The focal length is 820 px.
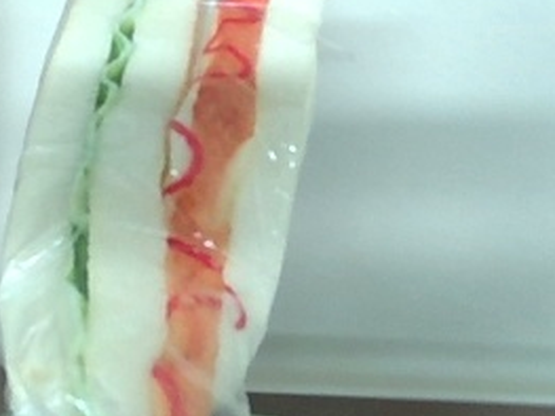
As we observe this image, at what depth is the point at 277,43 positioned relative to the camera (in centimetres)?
12.7

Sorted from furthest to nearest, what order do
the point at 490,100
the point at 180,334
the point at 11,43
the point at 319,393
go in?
the point at 319,393 > the point at 490,100 > the point at 11,43 > the point at 180,334

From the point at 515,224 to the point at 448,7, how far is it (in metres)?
0.09

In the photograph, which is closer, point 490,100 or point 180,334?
point 180,334

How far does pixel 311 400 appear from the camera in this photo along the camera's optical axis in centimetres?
33.0

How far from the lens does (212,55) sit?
125 millimetres

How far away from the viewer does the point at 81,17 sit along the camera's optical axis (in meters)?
0.13

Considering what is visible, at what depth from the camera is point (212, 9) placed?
12.9cm

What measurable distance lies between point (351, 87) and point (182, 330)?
19.2 centimetres

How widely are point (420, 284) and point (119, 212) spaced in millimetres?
216

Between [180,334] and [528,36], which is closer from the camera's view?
[180,334]

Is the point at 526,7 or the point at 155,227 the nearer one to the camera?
the point at 155,227

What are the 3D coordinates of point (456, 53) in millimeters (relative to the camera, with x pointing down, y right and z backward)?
(-55, 63, -292)

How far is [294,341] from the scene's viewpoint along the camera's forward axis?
12.58 inches

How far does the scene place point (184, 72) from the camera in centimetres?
12.4

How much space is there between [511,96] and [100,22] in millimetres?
204

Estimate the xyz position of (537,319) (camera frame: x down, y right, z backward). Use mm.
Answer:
(41, 97, -327)

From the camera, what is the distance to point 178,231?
4.61 inches

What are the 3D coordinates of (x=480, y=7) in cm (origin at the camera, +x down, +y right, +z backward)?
(-7.0, 7.0, -28.8)

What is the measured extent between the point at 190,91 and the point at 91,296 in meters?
0.03

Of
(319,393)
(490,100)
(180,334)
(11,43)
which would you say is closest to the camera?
(180,334)

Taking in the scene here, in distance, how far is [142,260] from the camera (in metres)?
0.12

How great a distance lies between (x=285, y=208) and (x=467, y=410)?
0.24 metres
